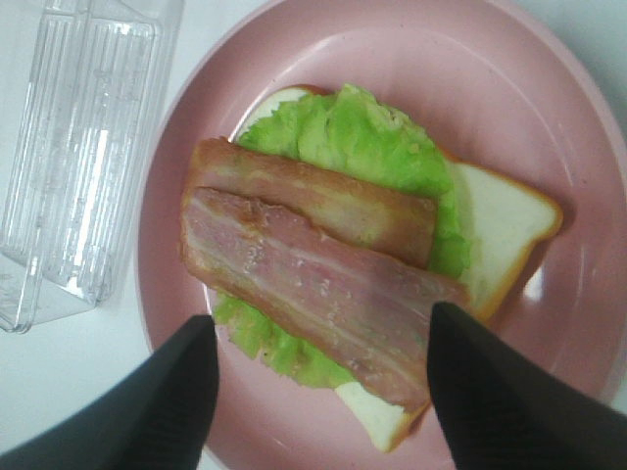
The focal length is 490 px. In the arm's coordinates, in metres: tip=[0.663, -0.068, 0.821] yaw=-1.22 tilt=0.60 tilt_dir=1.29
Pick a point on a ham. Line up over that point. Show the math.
Ham: at (323, 283)
Where the gripper would land: (385, 305)
Error right in the image ≈ -0.026 m
Error up in the image ≈ 0.005 m
Image right, in the arm's axes = (cos(yaw), sin(yaw)) = (cos(-1.22), sin(-1.22)) = (0.344, -0.939)
Image up, in the arm's axes = (-sin(yaw), cos(yaw)) = (0.939, 0.344)
Move = error right · image right + error up · image up = -0.026 · (0.344, -0.939) + 0.005 · (0.939, 0.344) = (-0.004, 0.026) m
Goal = tip + move = (0.663, -0.068) + (-0.004, 0.026) = (0.659, -0.042) m
Distance to move = √((-0.004)² + 0.026²) = 0.026 m
Lined up before moving (within 0.02 m)? 0.026 ≥ 0.02, so no
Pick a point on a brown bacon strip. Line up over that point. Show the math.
Brown bacon strip: at (323, 192)
Where the gripper would land: (385, 305)
Error right in the image ≈ -0.029 m
Error up in the image ≈ 0.039 m
Image right, in the arm's axes = (cos(yaw), sin(yaw)) = (cos(-1.22), sin(-1.22)) = (0.344, -0.939)
Image up, in the arm's axes = (-sin(yaw), cos(yaw)) = (0.939, 0.344)
Move = error right · image right + error up · image up = -0.029 · (0.344, -0.939) + 0.039 · (0.939, 0.344) = (0.027, 0.041) m
Goal = tip + move = (0.663, -0.068) + (0.027, 0.041) = (0.690, -0.027) m
Distance to move = √(0.027² + 0.041²) = 0.049 m
Lined up before moving (within 0.02 m)? 0.049 ≥ 0.02, so no
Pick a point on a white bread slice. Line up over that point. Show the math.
White bread slice: at (500, 219)
Where the gripper would land: (385, 305)
Error right in the image ≈ 0.034 m
Error up in the image ≈ 0.030 m
Image right, in the arm's axes = (cos(yaw), sin(yaw)) = (cos(-1.22), sin(-1.22)) = (0.344, -0.939)
Image up, in the arm's axes = (-sin(yaw), cos(yaw)) = (0.939, 0.344)
Move = error right · image right + error up · image up = 0.034 · (0.344, -0.939) + 0.030 · (0.939, 0.344) = (0.040, -0.022) m
Goal = tip + move = (0.663, -0.068) + (0.040, -0.022) = (0.703, -0.090) m
Distance to move = √(0.040² + (-0.022)²) = 0.046 m
Lined up before moving (within 0.02 m)? 0.046 ≥ 0.02, so no
